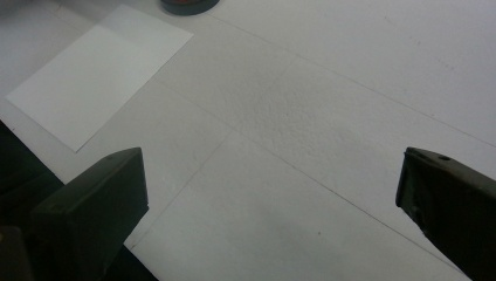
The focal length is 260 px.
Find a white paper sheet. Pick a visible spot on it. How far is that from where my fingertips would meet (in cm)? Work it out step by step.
Where the fingertips would meet: pixel (267, 154), depth ≈ 11.2 cm
White paper sheet: pixel (76, 91), depth ≈ 22.6 cm
Forward = object depth - fingertip depth = 22.6 - 11.2 = 11.4 cm
Right of the fingertips ≈ -16.2 cm
Down from the fingertips ≈ -5.0 cm
Total distance = sqrt(forward^2 + right^2 + down^2) = sqrt(11.4^2 + (-16.2)^2 + (-5.0)^2) = 20.4 cm
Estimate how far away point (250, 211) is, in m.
0.168
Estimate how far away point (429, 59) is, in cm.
21.5
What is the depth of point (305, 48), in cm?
23.0
